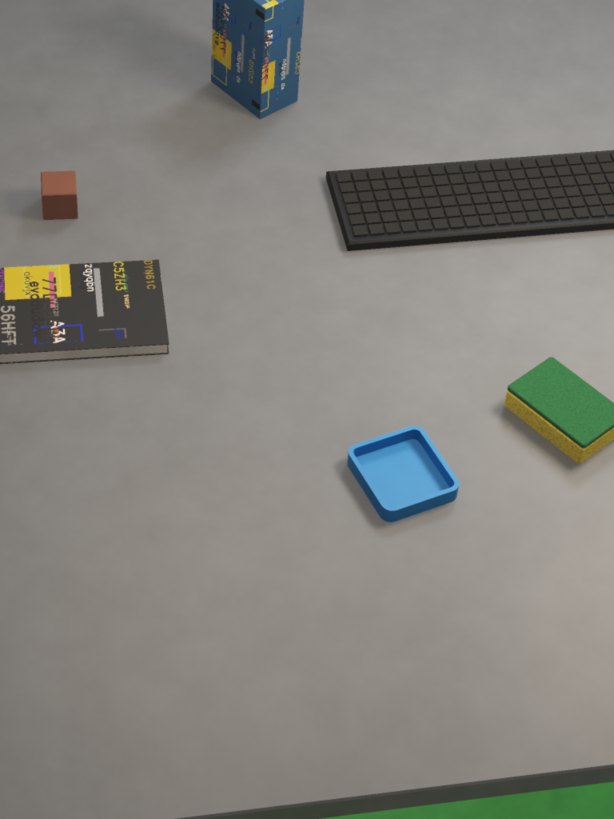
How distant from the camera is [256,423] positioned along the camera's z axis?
177.1cm

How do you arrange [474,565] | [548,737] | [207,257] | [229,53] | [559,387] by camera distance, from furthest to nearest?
[229,53]
[207,257]
[559,387]
[474,565]
[548,737]

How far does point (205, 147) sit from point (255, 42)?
0.454ft

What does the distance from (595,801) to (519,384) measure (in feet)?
2.203

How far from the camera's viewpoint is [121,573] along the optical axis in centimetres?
163.1

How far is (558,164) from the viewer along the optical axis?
81.10 inches

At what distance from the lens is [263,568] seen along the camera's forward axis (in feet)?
5.396

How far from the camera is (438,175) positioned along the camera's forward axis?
203.6 cm

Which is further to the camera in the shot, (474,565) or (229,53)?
(229,53)

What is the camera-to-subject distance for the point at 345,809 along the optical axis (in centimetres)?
149.3

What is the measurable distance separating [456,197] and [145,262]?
38.1 centimetres

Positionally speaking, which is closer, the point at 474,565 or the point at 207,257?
the point at 474,565

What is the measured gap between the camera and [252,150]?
81.49 inches

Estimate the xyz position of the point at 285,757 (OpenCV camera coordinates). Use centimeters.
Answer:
(-1.9, 30.6, 150.6)

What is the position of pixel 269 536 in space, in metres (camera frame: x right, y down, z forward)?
(-0.037, 0.124, 1.671)

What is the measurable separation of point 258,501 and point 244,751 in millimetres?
286

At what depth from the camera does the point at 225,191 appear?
201.6 centimetres
